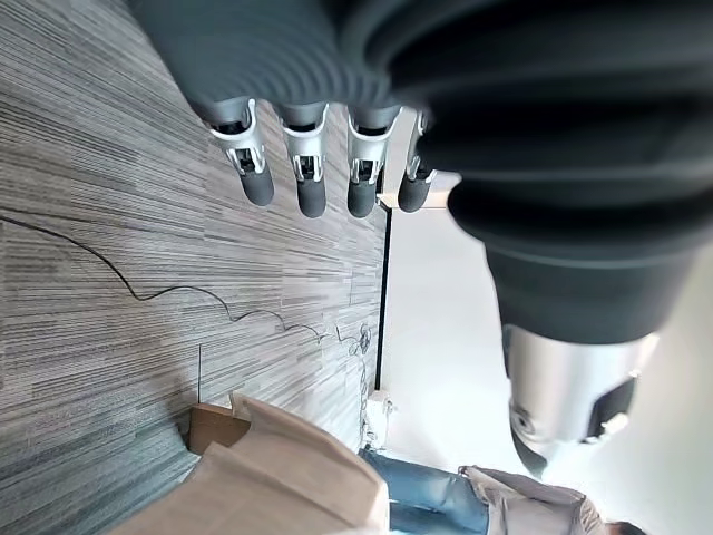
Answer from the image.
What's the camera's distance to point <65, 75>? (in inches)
20.9
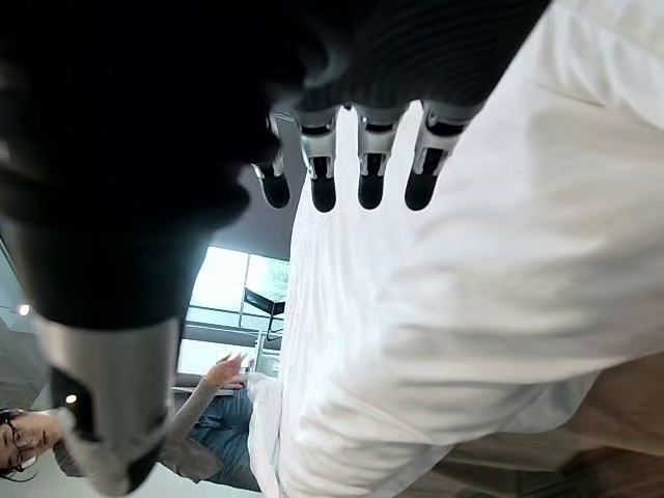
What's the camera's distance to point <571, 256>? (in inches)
6.6
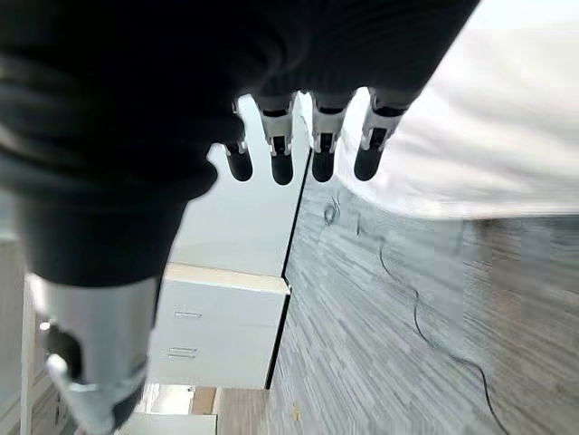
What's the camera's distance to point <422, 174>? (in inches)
12.0
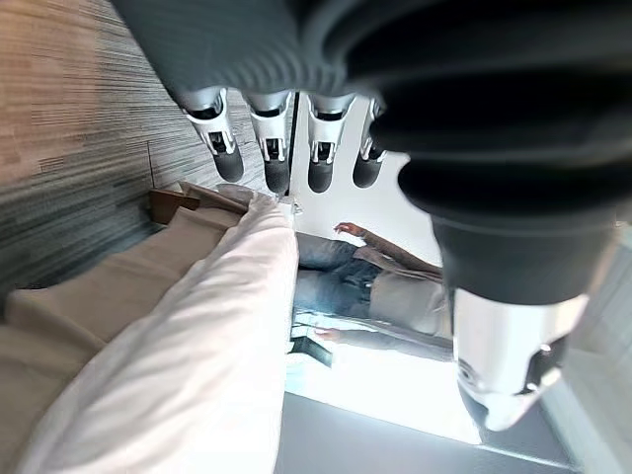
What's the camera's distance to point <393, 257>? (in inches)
43.2
